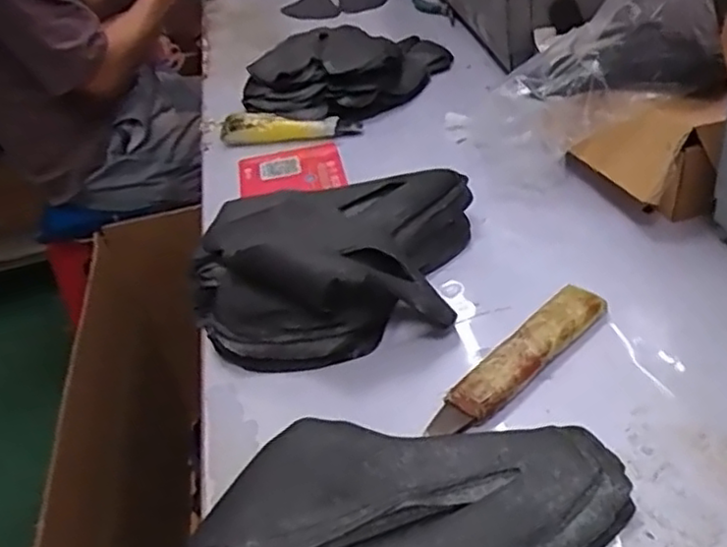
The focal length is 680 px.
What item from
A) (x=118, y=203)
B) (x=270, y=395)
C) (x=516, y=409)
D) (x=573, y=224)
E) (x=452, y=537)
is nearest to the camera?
(x=452, y=537)

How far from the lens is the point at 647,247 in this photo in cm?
62.4

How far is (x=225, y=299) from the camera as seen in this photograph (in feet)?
1.891

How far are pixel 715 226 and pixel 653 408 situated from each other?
24.2 centimetres

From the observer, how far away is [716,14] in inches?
23.30

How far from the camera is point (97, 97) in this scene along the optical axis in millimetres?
1308

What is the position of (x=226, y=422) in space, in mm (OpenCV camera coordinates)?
(-103, 112, 523)

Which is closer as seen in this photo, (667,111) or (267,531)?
(267,531)

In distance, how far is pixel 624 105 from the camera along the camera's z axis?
658 millimetres

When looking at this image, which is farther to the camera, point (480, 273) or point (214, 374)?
point (480, 273)

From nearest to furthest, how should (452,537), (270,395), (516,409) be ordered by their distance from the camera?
(452,537) → (516,409) → (270,395)

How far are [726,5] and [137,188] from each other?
3.852 feet

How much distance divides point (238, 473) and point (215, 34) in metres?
0.962

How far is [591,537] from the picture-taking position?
0.385 meters

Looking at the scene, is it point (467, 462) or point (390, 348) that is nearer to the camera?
point (467, 462)

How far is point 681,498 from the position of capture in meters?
0.410

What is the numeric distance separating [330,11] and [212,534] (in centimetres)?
111.9

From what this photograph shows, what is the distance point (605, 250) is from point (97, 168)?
1.081 meters

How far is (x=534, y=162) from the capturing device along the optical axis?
73.0cm

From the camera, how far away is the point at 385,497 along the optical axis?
0.414m

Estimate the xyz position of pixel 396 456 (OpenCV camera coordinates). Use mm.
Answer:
(21, 117, 436)

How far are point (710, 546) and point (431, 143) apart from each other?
1.855ft

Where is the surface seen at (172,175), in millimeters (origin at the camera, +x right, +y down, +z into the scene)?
(-399, -205, 1459)
